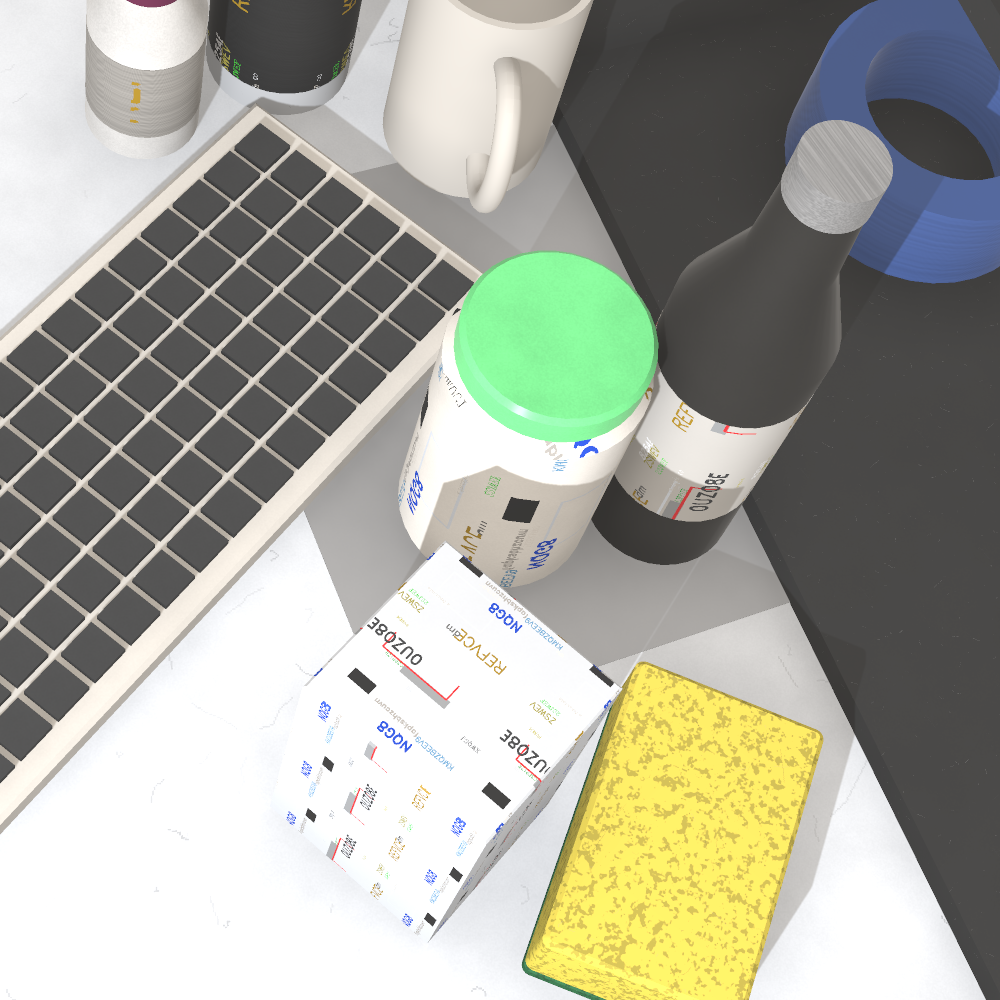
Compute the depth of the mug @ (477,88) in camera coordinates. (in millimetres) A rough figure will do.

824

How far is pixel (52,382) away from the mug @ (477,88) (millimetres)? A rough figure will do.

198

The sponge @ (675,846) vs pixel (62,34), which is nearer the lens?

sponge @ (675,846)

Check: the bottle @ (743,351) nearer than 380 millimetres to camera?

no

Tell me which of the jar @ (528,413) and pixel (127,184) is more distant from the lens.

pixel (127,184)

Given 2000 millimetres, is pixel (52,382) nearer the camera than that?

yes

Is pixel (895,169) nearer the camera than pixel (625,824), or is it the reverse?

pixel (625,824)

Work out how far pixel (700,950) is from the camera's viewpoint. (in millimetres) A rough figure will do.

724

